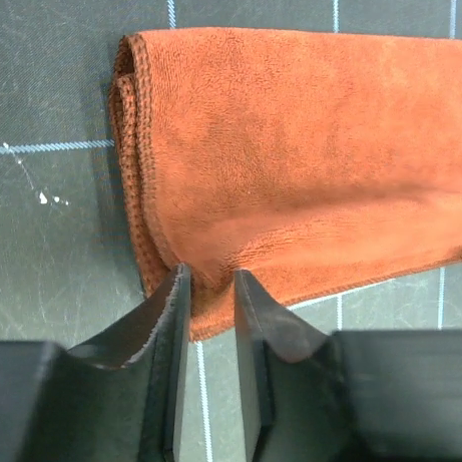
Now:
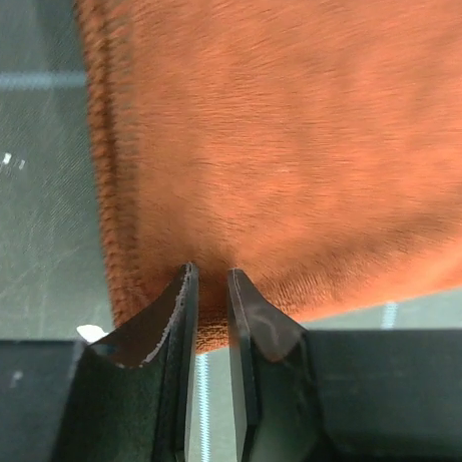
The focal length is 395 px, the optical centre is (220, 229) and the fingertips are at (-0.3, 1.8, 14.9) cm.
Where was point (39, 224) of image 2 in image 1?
[77, 247]
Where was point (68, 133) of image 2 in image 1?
[98, 182]
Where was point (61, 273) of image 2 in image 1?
[92, 285]
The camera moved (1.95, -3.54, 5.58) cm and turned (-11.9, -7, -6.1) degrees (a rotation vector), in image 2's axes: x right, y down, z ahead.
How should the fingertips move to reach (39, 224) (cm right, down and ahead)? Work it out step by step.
Match in image 1: (77, 247)
Lens distortion: small
With the camera's turn undone = (77, 247) rotated by (11.9, 7, 6.1) degrees = (131, 153)
Parallax in x = 131 − 39 = 92 px
Pixels from centre = 131 − 220 = -89 px
Depth = (focal length × move right − pixels from centre × move ahead) / parallax = (395 × 1.95 − (-89) × 5.58) / 92 = (770.25 − (-496.62)) / 92 = 1266.87 / 92 = 13.8 cm
Right of the camera = (x − centre x) × depth / focal length = (39 − 220) × 13.8 / 395 = -6.3 cm
Down from the camera = (y − centre y) × depth / focal length = (224 − 229) × 13.8 / 395 = -0.2 cm
From the fingertips = (right, down, depth) − fingertips = (-6.3, -0.2, 13.8) − (-0.3, 1.8, 14.9) = (-6.0, -2.0, -1.1) cm
Between the fingers? no
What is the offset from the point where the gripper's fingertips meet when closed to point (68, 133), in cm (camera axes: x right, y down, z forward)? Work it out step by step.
Match in image 1: (98, 182)
Lens distortion: small
With the camera's turn undone = (98, 182) rotated by (11.9, 7, 6.1) degrees = (155, 88)
Parallax in x = 155 − 68 = 87 px
Pixels from centre = 155 − 220 = -65 px
Depth = (focal length × move right − pixels from centre × move ahead) / parallax = (395 × 1.95 − (-65) × 5.58) / 87 = (770.25 − (-362.7)) / 87 = 1132.95 / 87 = 13.0 cm
Right of the camera = (x − centre x) × depth / focal length = (68 − 220) × 13.0 / 395 = -5.0 cm
Down from the camera = (y − centre y) × depth / focal length = (133 − 229) × 13.0 / 395 = -3.2 cm
From the fingertips = (right, down, depth) − fingertips = (-5.0, -3.2, 13.0) − (-0.3, 1.8, 14.9) = (-4.7, -5.0, -1.9) cm
Between the fingers? no
